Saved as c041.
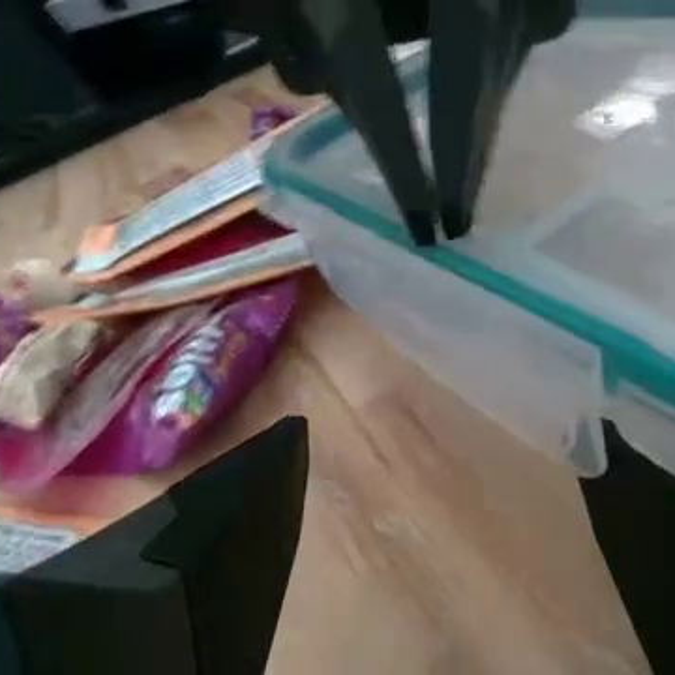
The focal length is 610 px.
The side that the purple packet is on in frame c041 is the left.
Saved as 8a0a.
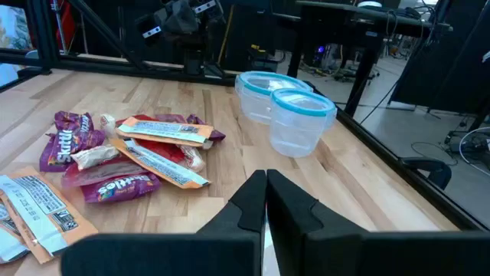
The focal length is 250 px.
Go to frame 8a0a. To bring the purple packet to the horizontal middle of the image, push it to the right.
